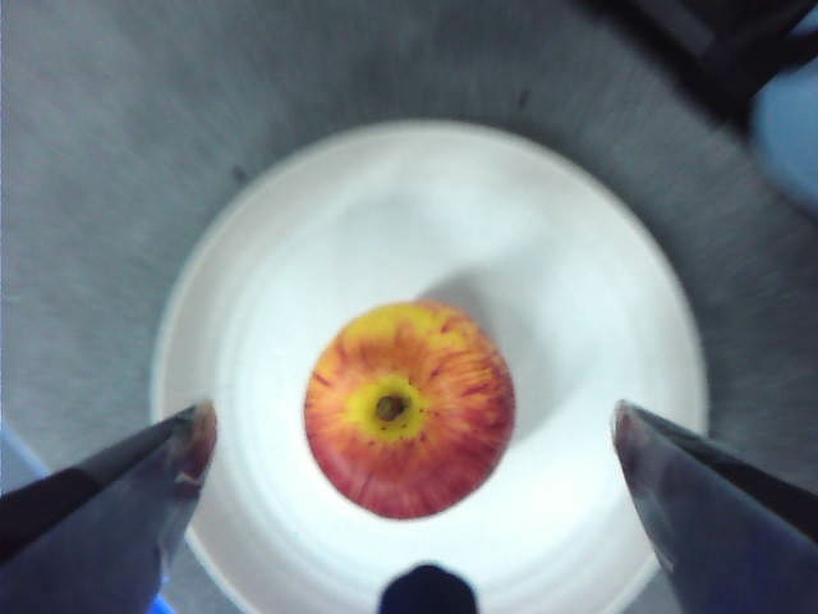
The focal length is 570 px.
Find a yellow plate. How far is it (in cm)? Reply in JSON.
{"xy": [283, 256], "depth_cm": 24.0}
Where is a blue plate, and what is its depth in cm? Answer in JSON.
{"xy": [785, 127], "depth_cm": 20.6}
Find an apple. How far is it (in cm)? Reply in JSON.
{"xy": [409, 408], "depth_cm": 16.8}
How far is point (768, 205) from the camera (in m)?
0.224
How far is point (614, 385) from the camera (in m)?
0.220
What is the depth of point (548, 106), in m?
0.232
